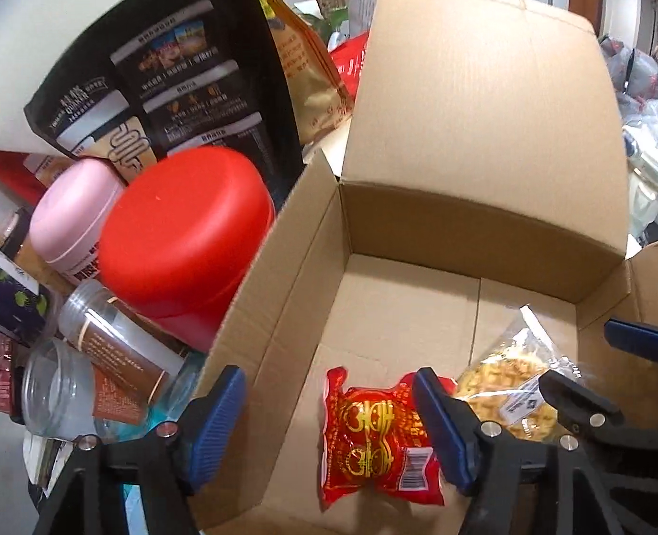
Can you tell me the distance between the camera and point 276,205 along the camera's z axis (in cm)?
27.5

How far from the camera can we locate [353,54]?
0.296 metres

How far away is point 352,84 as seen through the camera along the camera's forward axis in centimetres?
27.6

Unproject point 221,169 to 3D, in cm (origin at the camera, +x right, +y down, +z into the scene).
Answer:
(-5.1, -4.8, 12.9)

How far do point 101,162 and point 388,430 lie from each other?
29.8cm

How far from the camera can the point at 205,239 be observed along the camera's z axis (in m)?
0.112

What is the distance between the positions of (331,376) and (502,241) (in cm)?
15.5

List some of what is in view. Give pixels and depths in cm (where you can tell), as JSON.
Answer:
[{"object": "open cardboard box", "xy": [470, 227], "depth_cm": 18.9}, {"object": "tall black bag", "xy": [169, 74], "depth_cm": 15.5}, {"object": "red-lidded tub", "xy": [184, 237], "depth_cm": 11.1}, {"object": "pink-lidded jar", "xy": [69, 213]}, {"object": "red snack packet", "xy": [375, 438], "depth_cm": 15.4}]

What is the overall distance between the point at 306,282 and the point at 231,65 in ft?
0.530

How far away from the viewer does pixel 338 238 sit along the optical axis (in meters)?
0.220

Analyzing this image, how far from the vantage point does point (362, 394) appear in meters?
0.172

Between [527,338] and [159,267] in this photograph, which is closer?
[159,267]

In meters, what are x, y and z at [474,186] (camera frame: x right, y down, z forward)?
(0.094, -0.054, 0.169)

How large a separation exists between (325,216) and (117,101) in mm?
193

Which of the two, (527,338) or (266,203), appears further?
(527,338)

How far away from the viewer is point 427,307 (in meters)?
0.228

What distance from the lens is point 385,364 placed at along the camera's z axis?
0.209m

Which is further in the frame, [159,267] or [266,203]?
[266,203]
